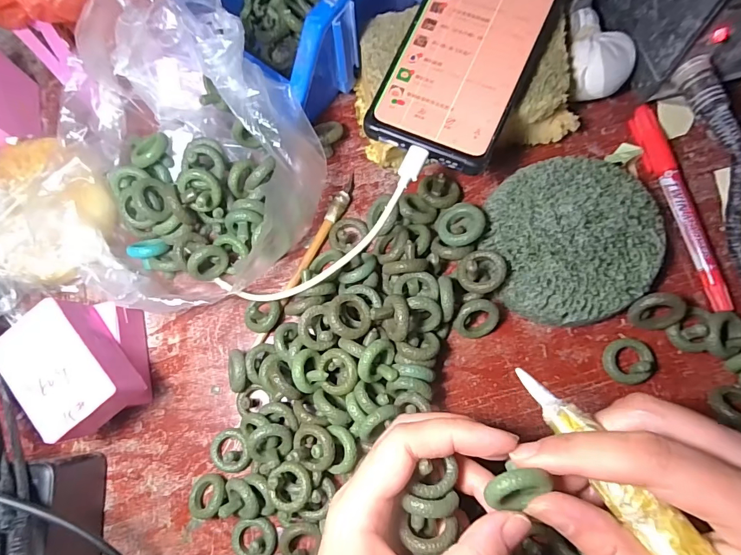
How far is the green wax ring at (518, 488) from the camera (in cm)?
16.7
